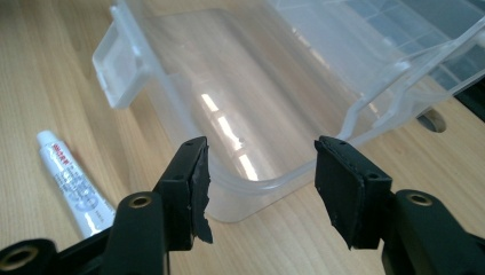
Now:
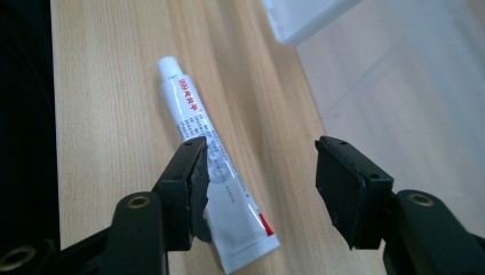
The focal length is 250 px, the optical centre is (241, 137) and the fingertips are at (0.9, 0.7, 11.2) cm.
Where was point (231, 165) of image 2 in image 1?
[100, 196]
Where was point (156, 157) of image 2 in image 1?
[41, 206]
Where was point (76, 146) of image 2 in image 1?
out of view
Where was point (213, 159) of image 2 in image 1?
[84, 194]
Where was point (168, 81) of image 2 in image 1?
[44, 148]
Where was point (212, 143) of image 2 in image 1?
[81, 184]
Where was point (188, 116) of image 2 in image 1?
[61, 168]
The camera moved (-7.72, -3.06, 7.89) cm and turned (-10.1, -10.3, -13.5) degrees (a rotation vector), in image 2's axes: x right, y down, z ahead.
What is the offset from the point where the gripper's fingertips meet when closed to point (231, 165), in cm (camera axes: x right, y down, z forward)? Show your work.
In image 1: (100, 196)
Lens distortion: small
Corrected for the turn = (100, 196) rotated by (10.1, 10.3, 13.5) degrees = (152, 122)
Disparity in x = 152 - 231 = -79 px
Pixels from centre = 152 - 241 = -89 px
Depth = (focal length * move right - pixels from centre * move ahead) / disparity = (250 * (-7.72) - (-89) * 7.89) / (-79) = (-1930 - (-702.21)) / (-79) = -1227.79 / (-79) = 15.5 cm
Right of the camera = (x - centre x) * depth / focal length = (231 - 241) * 15.5 / 250 = -0.6 cm
Down from the camera = (y - centre y) * depth / focal length = (165 - 137) * 15.5 / 250 = 1.7 cm
Offset = (right, down, depth) - fingertips = (-0.6, 1.7, 15.5) - (0.9, 0.7, 11.2) = (-1.5, 1.0, 4.3) cm
Between the fingers? no
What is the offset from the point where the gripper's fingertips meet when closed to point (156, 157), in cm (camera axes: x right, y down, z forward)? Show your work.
In image 1: (41, 206)
Lens distortion: small
Corrected for the turn = (41, 206) rotated by (10.1, 10.3, 13.5) degrees = (104, 118)
Disparity in x = 104 - 156 = -52 px
Pixels from centre = 104 - 241 = -137 px
Depth = (focal length * move right - pixels from centre * move ahead) / disparity = (250 * (-7.72) - (-137) * 7.89) / (-52) = (-1930 - (-1080.93)) / (-52) = -849.07 / (-52) = 16.3 cm
Right of the camera = (x - centre x) * depth / focal length = (156 - 241) * 16.3 / 250 = -5.5 cm
Down from the camera = (y - centre y) * depth / focal length = (157 - 137) * 16.3 / 250 = 1.3 cm
Offset = (right, down, depth) - fingertips = (-5.5, 1.3, 16.3) - (0.9, 0.7, 11.2) = (-6.4, 0.6, 5.1) cm
Between the fingers? no
